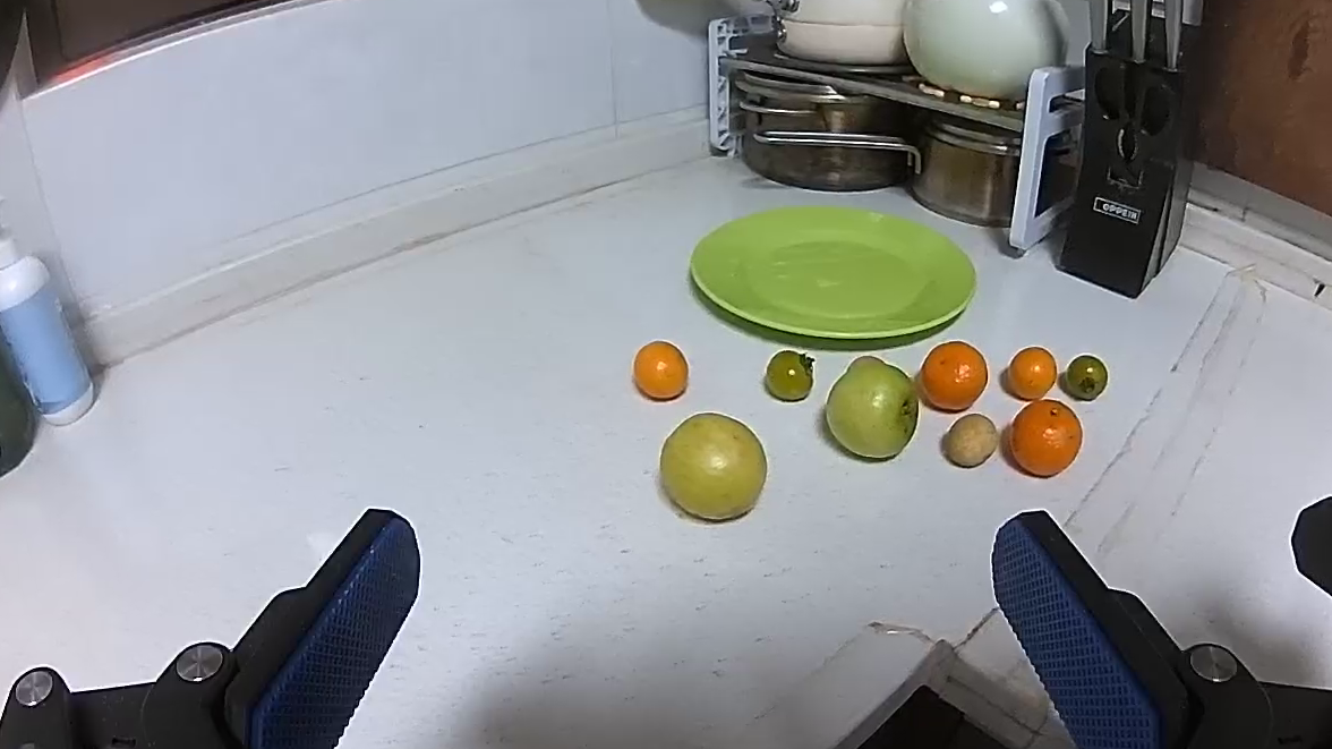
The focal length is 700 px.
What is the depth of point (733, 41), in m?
0.75
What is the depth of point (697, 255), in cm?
54.1
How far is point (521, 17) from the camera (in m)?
0.62
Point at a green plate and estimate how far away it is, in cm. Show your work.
Pixel: (804, 271)
Opposite edges: (691, 261), (974, 285)
Apparent span = sqrt((974 - 691)**2 + (285 - 261)**2) = 284 px
Real span ~ 21.7 cm
Depth = focal length * real span / apparent span = 700 * 21.7 / 284 = 53.5 cm
